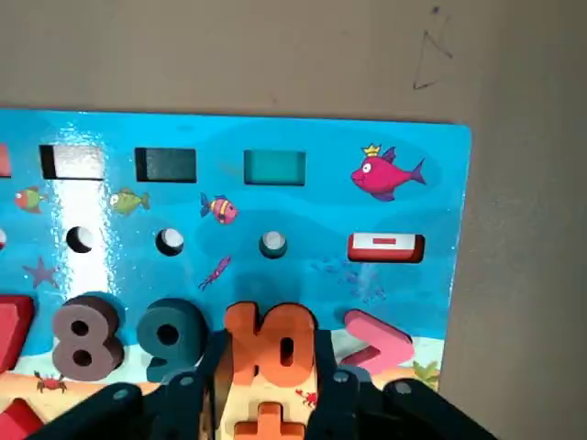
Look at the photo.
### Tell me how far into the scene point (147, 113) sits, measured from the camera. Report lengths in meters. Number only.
0.145

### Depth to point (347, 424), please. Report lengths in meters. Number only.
0.080

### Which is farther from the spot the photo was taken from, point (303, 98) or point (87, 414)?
point (303, 98)

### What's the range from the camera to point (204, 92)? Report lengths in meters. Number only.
0.146

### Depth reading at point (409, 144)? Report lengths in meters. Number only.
0.148

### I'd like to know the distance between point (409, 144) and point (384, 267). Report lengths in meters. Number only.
0.055

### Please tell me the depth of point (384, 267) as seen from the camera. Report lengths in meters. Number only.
0.160

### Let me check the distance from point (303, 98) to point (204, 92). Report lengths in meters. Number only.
0.040

